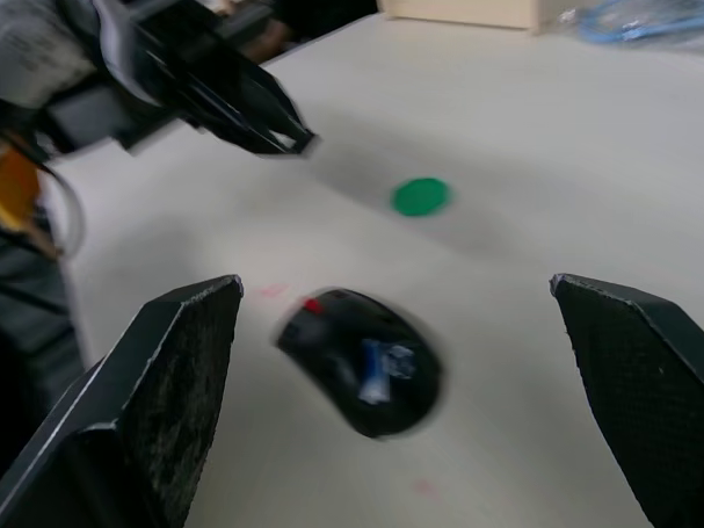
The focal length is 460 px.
**Tell me the distance from the viewpoint to point (616, 14). [millimeters] Format: JSON**
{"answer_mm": 493}

**Which one is closer up, point (658, 436) or point (372, 419)? Format: JSON**
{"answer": "point (658, 436)"}

**If you measured straight from point (616, 14) to point (602, 341) with a ruler, what would you get in millimeters? Format: JSON**
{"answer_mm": 560}

**Does point (602, 341) lie beyond 39 mm of the camera? Format: JSON**
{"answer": true}

